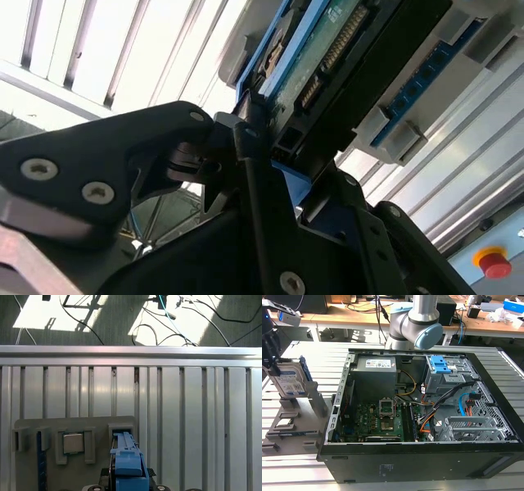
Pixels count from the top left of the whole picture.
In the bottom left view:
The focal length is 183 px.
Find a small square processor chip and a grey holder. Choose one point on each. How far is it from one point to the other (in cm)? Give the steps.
Small square processor chip: at (73, 442), depth ≈ 29.7 cm
Grey holder: at (27, 478), depth ≈ 30.3 cm
Gap across the image ≈ 10.0 cm
Depth gap = 30.3 − 29.7 = 0.6 cm
Straight-line distance = √(gap across the image² + depth gap²) = √(10.0² + 0.6²) = 10.0 cm
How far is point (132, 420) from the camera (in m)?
0.31
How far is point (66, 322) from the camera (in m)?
1.16
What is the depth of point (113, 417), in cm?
31.1
